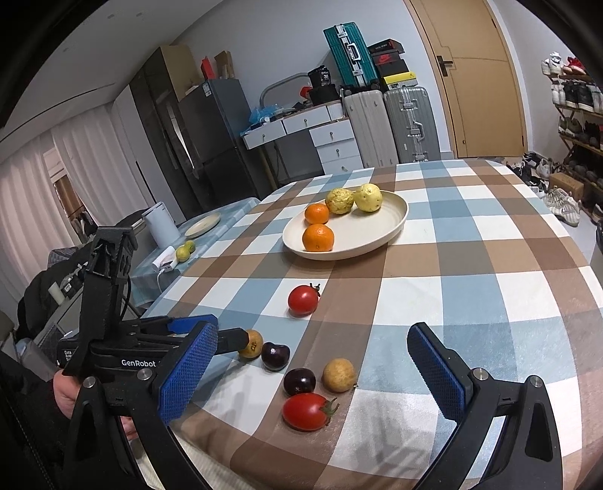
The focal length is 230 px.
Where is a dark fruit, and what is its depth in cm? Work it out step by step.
Location: (275, 355)
Edges: (260, 355), (289, 360)
Apparent span = √((289 - 260)² + (360 - 355)²) = 29 px
True span ≈ 2.5 cm
Distance from the camera = focal length · true span / apparent span = 230 · 2.5 / 29 = 19.8 cm
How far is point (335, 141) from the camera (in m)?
1.71
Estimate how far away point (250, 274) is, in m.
0.35
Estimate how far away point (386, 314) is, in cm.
20.9
